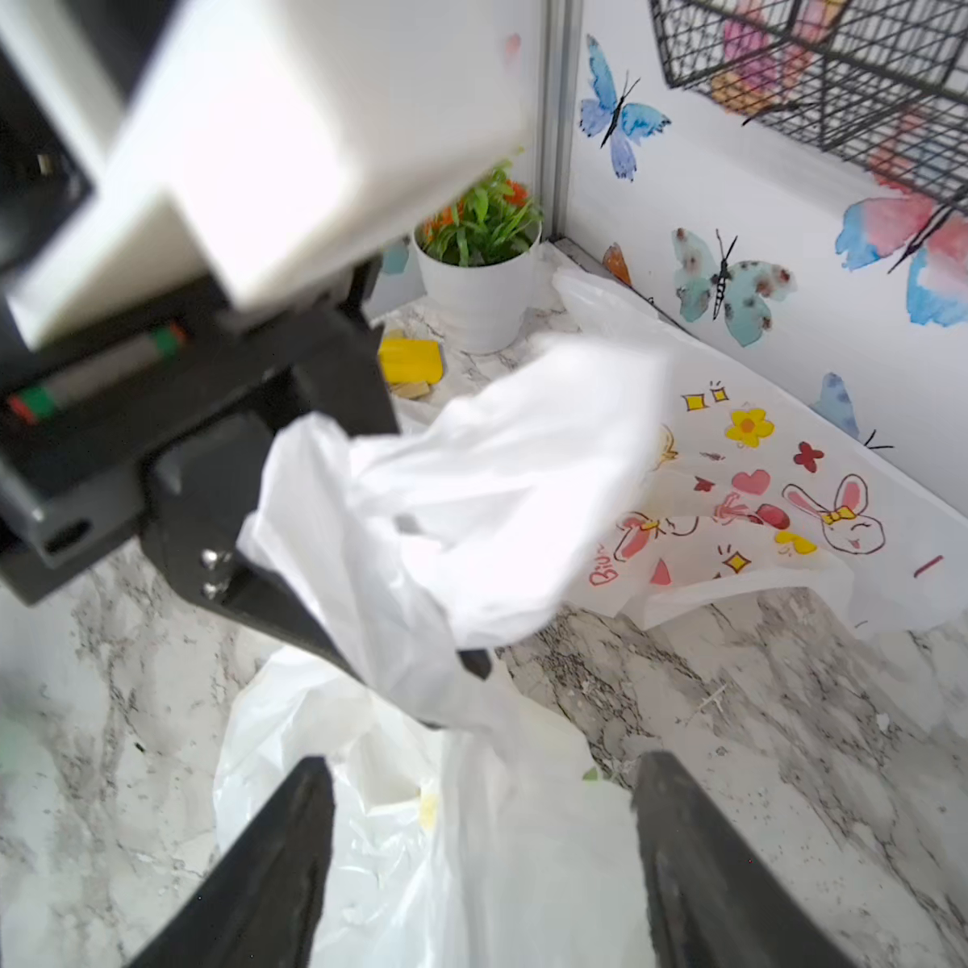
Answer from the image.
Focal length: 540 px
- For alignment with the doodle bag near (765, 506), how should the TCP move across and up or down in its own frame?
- right by 21.6 centimetres; down by 10.7 centimetres
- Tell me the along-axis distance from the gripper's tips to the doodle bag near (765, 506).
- 29.1 centimetres
